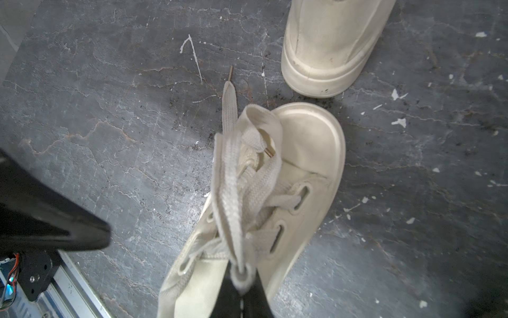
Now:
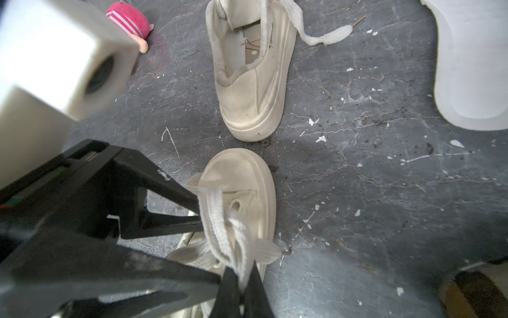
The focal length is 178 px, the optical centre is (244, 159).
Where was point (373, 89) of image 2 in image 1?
[500, 77]
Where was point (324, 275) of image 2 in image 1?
[349, 267]
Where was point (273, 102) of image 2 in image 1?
[368, 51]
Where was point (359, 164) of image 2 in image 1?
[436, 169]
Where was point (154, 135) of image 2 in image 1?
[170, 41]
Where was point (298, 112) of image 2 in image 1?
[382, 75]
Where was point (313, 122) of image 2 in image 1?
[398, 97]
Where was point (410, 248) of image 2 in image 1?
[453, 272]
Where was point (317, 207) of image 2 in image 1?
[366, 200]
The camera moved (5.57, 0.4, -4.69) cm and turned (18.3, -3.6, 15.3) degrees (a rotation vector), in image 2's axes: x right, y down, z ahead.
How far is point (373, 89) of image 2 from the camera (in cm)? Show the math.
In image 1: (500, 77)
Lens distortion: small, but non-square pixels can throw off triangulation
Depth by eye: about 20.1 cm
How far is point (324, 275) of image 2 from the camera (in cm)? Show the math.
In image 1: (349, 267)
Lens distortion: small, but non-square pixels can throw off triangulation
Depth by eye: about 17.0 cm
